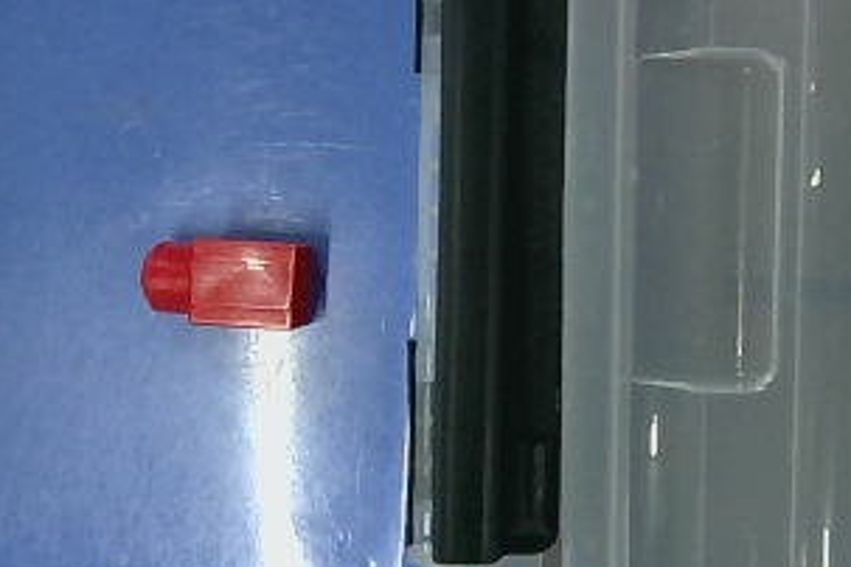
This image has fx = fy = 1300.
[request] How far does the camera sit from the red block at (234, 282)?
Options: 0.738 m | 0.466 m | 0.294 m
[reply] 0.466 m
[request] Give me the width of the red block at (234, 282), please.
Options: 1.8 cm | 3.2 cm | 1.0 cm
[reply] 3.2 cm
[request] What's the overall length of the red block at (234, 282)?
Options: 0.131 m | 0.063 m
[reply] 0.063 m
